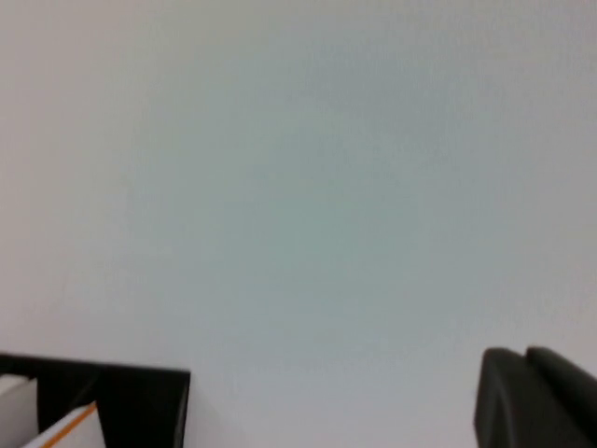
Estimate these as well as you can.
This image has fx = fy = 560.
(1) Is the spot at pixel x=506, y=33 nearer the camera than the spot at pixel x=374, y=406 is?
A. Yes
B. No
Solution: A.
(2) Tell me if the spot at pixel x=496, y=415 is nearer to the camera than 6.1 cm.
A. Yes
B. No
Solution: B.
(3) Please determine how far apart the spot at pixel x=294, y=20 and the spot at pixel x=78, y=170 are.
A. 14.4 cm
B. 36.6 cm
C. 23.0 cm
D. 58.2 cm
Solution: C.
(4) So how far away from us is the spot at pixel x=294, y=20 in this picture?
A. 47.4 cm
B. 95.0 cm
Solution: A.
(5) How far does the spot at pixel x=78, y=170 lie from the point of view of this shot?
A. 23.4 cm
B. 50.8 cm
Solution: B.
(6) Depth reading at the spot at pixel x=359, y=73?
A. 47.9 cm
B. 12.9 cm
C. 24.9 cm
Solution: A.
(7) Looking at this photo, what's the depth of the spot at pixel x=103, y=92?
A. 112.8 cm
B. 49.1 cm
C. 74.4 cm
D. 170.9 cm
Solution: B.
